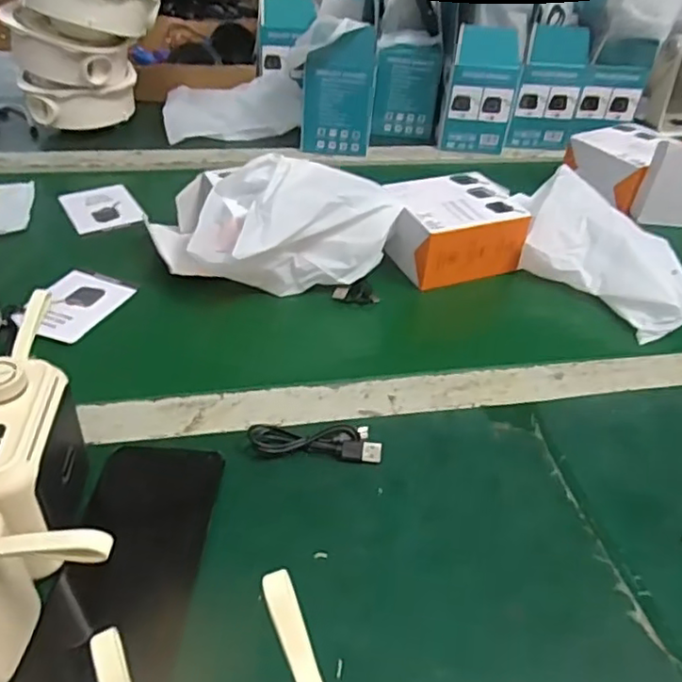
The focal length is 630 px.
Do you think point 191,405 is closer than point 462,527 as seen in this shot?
No

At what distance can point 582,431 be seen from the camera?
45.9 cm

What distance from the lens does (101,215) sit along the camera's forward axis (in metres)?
0.673

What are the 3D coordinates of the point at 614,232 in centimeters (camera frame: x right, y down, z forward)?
(25.6, -10.2, 59.4)

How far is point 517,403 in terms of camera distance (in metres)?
0.476

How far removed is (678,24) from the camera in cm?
87.2

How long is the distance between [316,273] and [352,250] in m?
0.038

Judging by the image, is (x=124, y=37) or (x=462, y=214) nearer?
(x=462, y=214)

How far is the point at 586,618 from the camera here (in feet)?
1.117

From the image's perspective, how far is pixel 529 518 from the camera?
39.2 centimetres

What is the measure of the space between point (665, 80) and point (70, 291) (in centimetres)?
86.7

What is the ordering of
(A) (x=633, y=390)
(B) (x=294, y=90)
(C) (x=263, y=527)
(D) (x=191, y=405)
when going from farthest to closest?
(B) (x=294, y=90) → (A) (x=633, y=390) → (D) (x=191, y=405) → (C) (x=263, y=527)

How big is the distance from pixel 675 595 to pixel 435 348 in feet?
1.041

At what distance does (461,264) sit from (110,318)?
319 mm

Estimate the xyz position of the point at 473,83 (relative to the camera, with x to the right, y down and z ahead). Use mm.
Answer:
(166, -324, 796)

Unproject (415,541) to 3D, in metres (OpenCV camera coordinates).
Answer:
(0.045, 0.120, 0.378)

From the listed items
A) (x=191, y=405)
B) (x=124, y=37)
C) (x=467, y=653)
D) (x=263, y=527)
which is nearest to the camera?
(x=467, y=653)

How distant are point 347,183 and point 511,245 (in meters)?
0.179

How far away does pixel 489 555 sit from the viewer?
1.216 ft

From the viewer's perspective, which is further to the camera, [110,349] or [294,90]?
[294,90]

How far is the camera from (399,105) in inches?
33.66

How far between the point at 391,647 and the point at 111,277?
42.0 cm

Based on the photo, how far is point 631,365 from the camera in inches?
20.45
